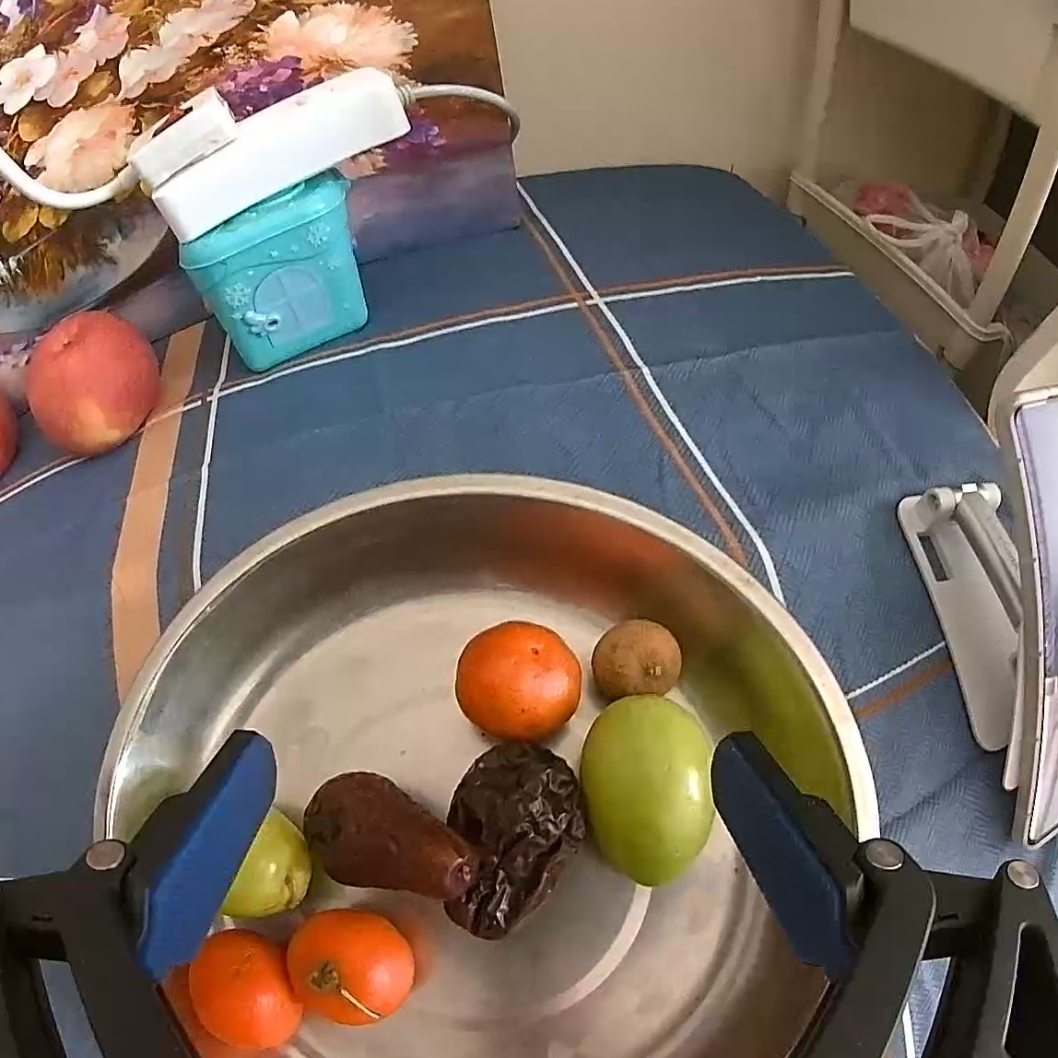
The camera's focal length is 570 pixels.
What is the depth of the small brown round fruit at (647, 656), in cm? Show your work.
True span ≈ 2.6 cm
Opposite edges: (592, 663), (680, 653)
Span in pixels = √((680 − 592)² + (663 − 653)²) = 89 px
Distance from the camera = focal length × true span / span in pixels = 570 × 2.6 / 89 = 16.7 cm
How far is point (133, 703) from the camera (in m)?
0.155
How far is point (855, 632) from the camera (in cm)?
17.3
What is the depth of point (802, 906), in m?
0.065
